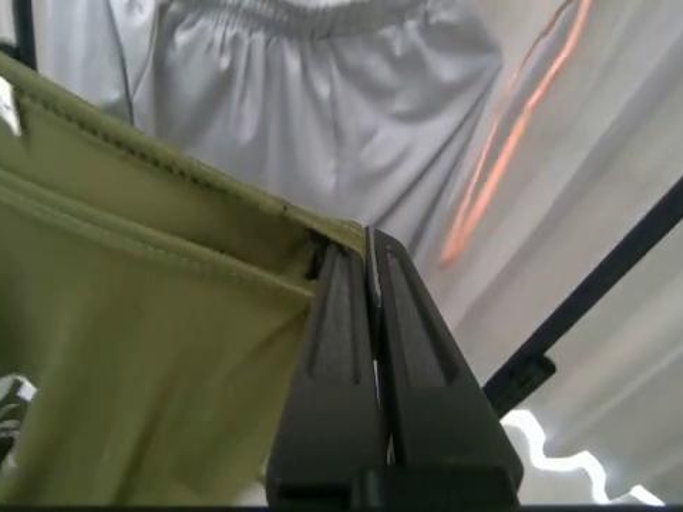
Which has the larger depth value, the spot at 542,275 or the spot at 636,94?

the spot at 542,275

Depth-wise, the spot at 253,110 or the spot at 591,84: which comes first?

the spot at 253,110

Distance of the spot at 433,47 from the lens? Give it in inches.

about 17.4 inches

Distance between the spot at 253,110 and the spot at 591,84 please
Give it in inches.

about 28.0 inches

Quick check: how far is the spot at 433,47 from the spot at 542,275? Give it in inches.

about 30.1 inches

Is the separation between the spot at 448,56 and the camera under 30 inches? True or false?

true

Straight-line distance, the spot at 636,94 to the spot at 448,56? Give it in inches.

about 22.0 inches

